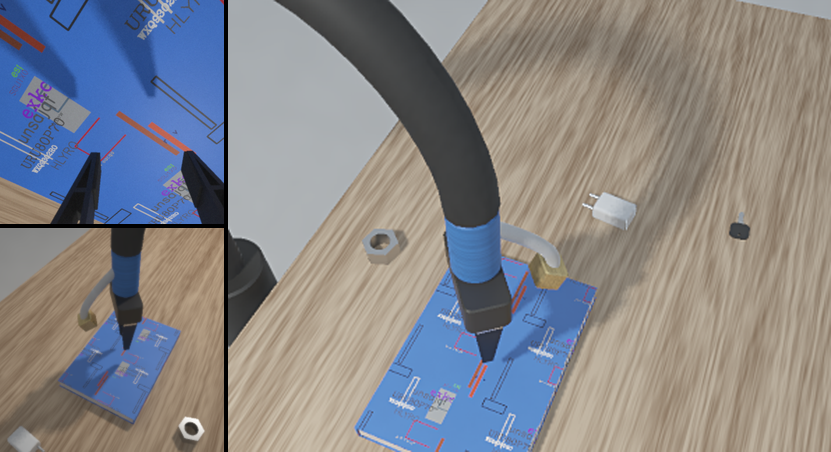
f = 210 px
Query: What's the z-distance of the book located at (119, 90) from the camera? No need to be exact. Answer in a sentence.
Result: The image puts the book located at (119, 90) at a depth of 0.11 m.
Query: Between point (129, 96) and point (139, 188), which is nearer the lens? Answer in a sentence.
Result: Of point (129, 96) and point (139, 188), the one nearer the lens is point (129, 96).
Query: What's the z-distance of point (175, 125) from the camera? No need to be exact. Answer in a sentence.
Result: From where the picture was taken, point (175, 125) is about 0.12 m away.
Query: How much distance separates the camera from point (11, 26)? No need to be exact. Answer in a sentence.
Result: The camera sees point (11, 26) at a depth of 0.10 m.
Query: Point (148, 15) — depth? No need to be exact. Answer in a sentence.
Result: The estimated depth of point (148, 15) from the camera is 0.10 m.
